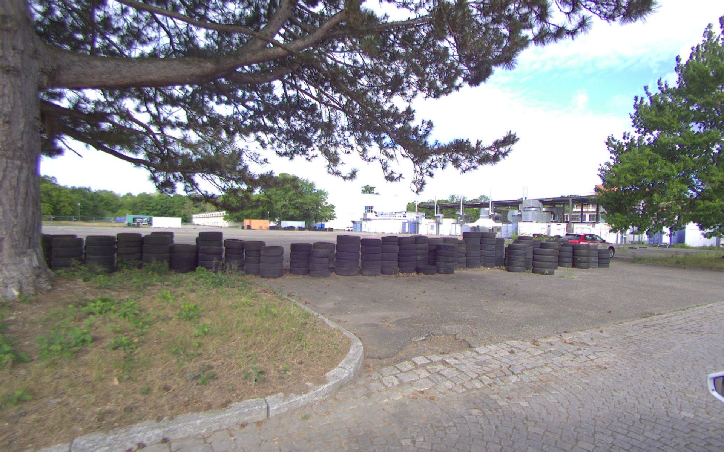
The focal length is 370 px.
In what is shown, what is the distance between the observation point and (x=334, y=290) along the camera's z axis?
328 inches

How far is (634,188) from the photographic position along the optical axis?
18636 mm

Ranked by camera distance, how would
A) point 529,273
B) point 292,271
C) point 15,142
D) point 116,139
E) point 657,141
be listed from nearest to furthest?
point 15,142
point 116,139
point 292,271
point 529,273
point 657,141

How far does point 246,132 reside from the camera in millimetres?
7610

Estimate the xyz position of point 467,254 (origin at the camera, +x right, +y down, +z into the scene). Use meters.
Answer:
(3.82, 0.94, 13.83)

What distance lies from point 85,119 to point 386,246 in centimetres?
797

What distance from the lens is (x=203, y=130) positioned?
23.9ft

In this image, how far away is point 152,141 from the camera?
7143 millimetres

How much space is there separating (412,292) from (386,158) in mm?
2922

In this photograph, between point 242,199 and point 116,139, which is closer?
point 116,139

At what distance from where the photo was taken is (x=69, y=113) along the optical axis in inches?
245

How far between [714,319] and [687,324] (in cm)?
101

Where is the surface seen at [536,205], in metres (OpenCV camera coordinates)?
(29.35, -3.78, 63.55)

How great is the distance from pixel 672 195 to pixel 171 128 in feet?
75.2

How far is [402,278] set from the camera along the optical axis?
412 inches

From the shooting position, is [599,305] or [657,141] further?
[657,141]

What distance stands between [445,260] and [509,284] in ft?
8.85

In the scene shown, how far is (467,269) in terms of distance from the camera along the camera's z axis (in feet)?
42.4

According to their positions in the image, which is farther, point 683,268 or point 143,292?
point 683,268

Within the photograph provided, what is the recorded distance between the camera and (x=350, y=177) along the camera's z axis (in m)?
6.80

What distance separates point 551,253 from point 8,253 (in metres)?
15.4

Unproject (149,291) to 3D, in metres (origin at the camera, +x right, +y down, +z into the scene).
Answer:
(-3.18, 0.89, 5.49)

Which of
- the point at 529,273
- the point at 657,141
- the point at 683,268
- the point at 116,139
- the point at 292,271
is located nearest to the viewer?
the point at 116,139
